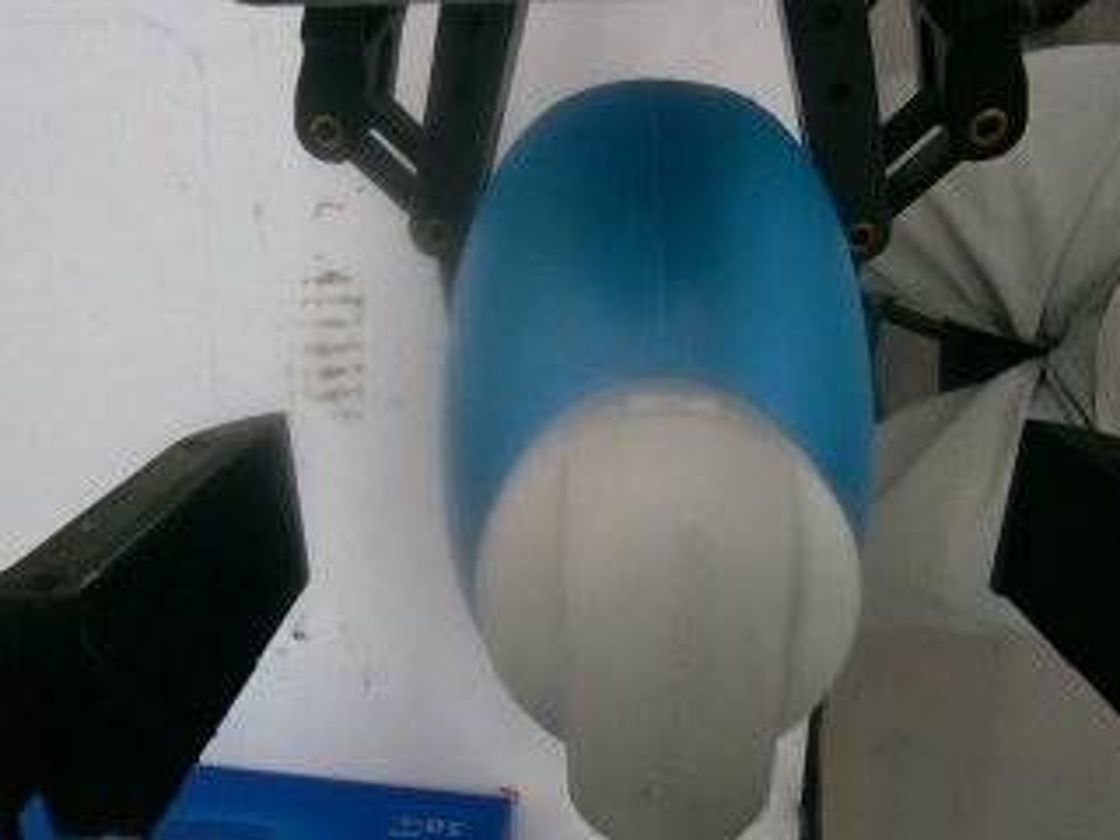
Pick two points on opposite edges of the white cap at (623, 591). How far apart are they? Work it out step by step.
Actual size ≈ 2.8 cm
Opposite edges: (491, 517), (818, 700)
Size in the image = √((818 - 491)² + (700 - 517)²) = 375 px
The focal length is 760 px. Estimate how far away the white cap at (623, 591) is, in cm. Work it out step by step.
Depth = focal length × actual size / size in the image = 760 × 2.8 / 375 = 5.7 cm
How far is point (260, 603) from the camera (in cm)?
10.5
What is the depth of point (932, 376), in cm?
70.4
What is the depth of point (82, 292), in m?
0.375
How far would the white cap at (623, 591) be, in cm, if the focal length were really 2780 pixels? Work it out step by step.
Depth = focal length × actual size / size in the image = 2780 × 2.8 / 375 = 20.8 cm
